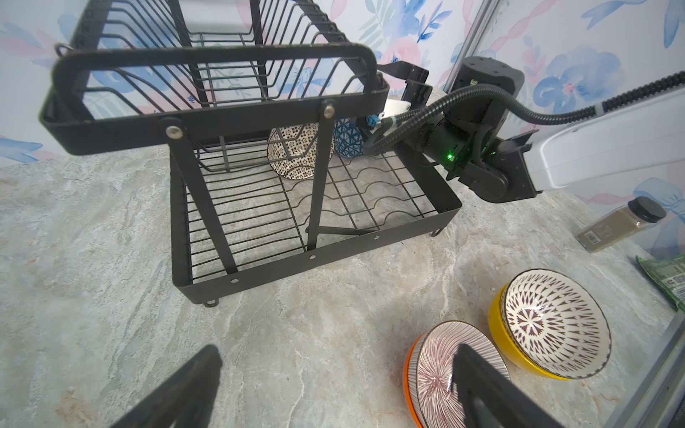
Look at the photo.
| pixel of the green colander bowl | not in view |
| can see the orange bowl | yep |
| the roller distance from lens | not in view |
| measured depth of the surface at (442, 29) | 63 cm |
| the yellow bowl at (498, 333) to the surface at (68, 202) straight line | 64 cm |
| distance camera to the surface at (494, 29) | 65 cm |
